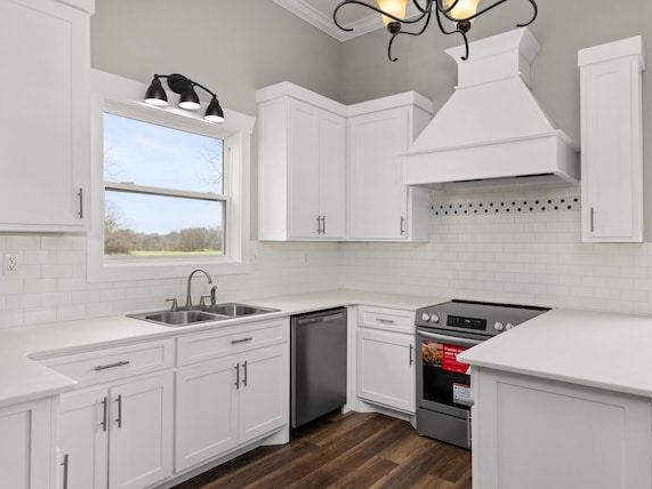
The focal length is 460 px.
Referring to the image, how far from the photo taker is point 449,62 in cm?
383

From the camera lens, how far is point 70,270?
2625 mm

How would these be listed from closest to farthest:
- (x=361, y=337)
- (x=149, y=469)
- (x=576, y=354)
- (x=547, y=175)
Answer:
(x=576, y=354) < (x=149, y=469) < (x=547, y=175) < (x=361, y=337)

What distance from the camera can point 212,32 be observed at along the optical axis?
3.38 m

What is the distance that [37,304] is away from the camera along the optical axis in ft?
8.19

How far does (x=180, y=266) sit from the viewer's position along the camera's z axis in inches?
125

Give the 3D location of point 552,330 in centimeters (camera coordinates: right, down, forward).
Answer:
(122, 46, 244)

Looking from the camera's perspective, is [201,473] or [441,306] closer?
[201,473]

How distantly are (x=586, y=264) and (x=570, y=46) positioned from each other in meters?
1.56

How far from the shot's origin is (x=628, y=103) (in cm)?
270

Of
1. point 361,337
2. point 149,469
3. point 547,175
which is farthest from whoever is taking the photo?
point 361,337

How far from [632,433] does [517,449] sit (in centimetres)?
42

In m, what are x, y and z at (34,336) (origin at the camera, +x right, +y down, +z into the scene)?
(-1.38, 0.44, 2.21)

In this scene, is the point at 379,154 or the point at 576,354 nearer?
the point at 576,354

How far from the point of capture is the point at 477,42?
3.25 m

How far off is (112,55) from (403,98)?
6.97 feet

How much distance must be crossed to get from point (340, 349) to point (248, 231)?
1162 millimetres

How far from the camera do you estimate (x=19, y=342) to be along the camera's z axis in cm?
208

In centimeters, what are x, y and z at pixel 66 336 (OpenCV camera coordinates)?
(-124, 44, 222)

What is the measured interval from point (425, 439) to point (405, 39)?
10.9ft

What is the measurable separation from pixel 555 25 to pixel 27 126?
3404mm

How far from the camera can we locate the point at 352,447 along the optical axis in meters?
3.04

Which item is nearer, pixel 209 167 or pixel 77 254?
pixel 77 254
